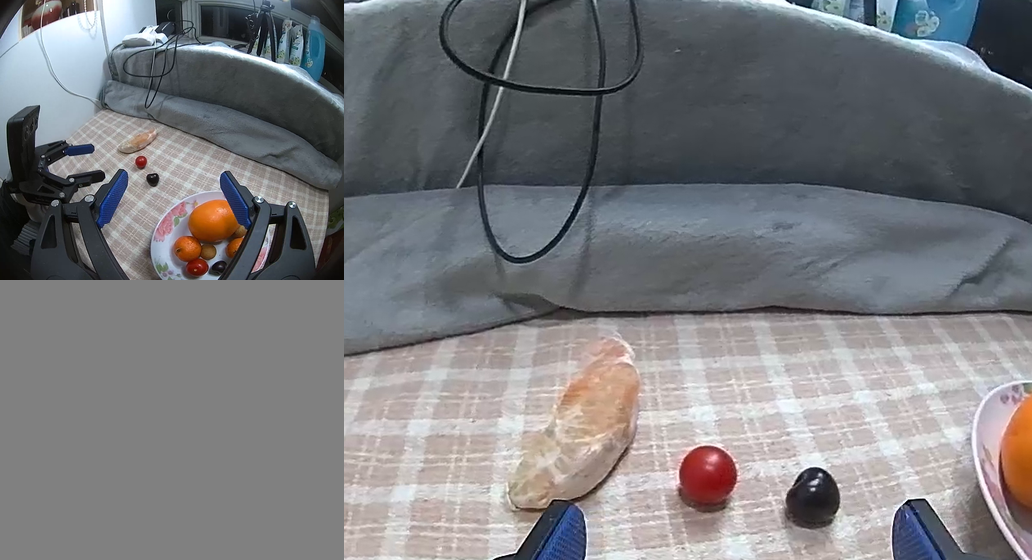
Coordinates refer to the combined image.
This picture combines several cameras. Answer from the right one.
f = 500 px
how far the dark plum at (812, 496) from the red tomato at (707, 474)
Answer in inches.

1.8 inches

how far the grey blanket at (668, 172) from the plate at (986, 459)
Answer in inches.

10.1 inches

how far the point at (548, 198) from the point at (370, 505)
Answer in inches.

7.6 inches

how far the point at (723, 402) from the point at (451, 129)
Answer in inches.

9.2 inches

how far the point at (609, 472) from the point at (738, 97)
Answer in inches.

9.3 inches

